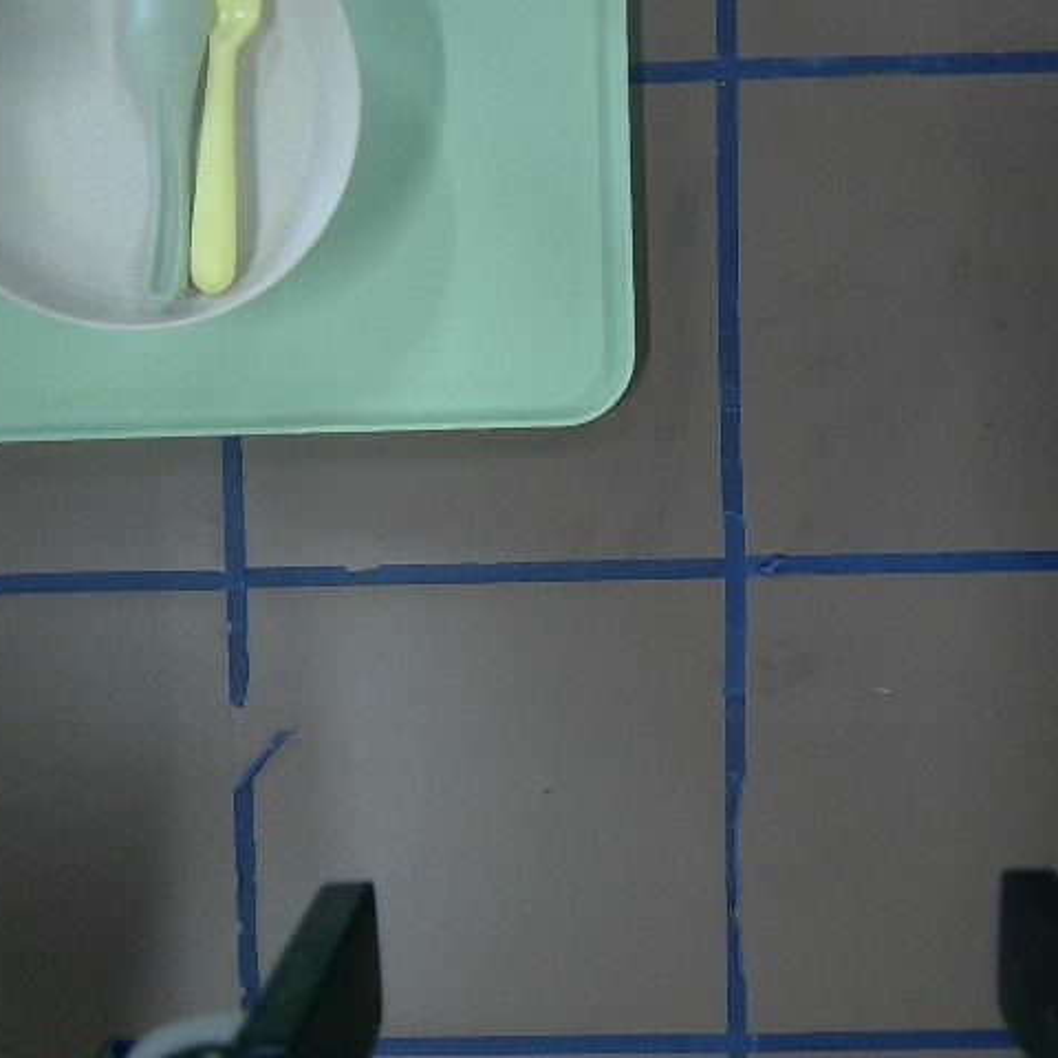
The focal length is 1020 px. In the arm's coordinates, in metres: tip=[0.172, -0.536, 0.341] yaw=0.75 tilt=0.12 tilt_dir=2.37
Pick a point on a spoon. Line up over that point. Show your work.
Spoon: pixel (217, 181)
Going straight down, the gripper lands at: (642, 662)
Error right in the image ≈ -0.193 m
Error up in the image ≈ 0.229 m
Image right, in the arm's axes = (cos(yaw), sin(yaw)) = (cos(0.75), sin(0.75)) = (0.732, 0.682)
Image up, in the arm's axes = (-sin(yaw), cos(yaw)) = (-0.682, 0.732)
Move = error right * image right + error up * image up = -0.193 * (0.732, 0.682) + 0.229 * (-0.682, 0.732) = (-0.297, 0.036) m
New position = tip + move = (0.172, -0.536) + (-0.297, 0.036) = (-0.125, -0.500) m
Distance to move = sqrt((-0.297)^2 + 0.036^2) = 0.299 m
Lined up already (within 0.02 m)? 0.299 >= 0.02, so no
